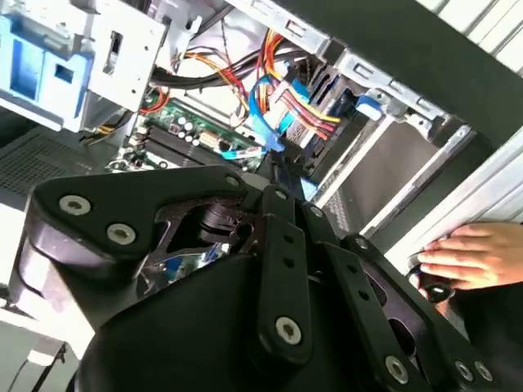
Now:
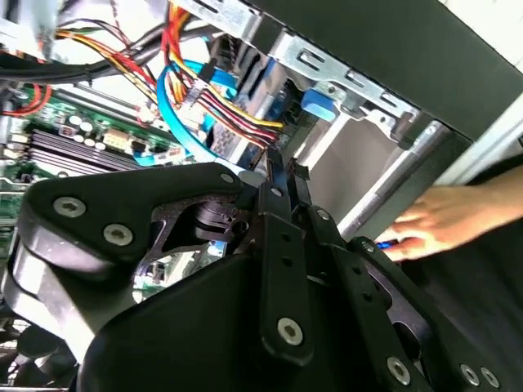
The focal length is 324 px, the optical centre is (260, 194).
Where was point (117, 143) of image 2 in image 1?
[208, 141]
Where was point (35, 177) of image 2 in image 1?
[143, 164]
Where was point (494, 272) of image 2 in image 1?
out of view
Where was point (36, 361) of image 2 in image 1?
hidden
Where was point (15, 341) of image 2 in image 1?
hidden
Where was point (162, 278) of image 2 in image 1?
hidden
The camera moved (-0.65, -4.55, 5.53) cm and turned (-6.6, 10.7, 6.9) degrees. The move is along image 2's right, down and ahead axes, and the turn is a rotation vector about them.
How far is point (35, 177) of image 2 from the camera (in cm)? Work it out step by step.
Same point in image 1: (143, 164)
Lens distortion: small
With the camera's turn undone = (143, 164) rotated by (6.6, -10.7, -6.9) degrees = (61, 141)
Shift in y = 141 - 177 = -36 px
Pixels from centre = 141 - 194 = -53 px
Depth = (focal length * move down - pixels from centre * move ahead) / shift = (324 * (-4.55) - (-53) * 5.53) / (-36) = (-1474.2 - (-293.09)) / (-36) = -1181.11 / (-36) = 32.8 cm
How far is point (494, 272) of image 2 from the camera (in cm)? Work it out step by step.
Same point in image 1: out of view, so can't triangulate
Estimated depth ~ 54.4 cm
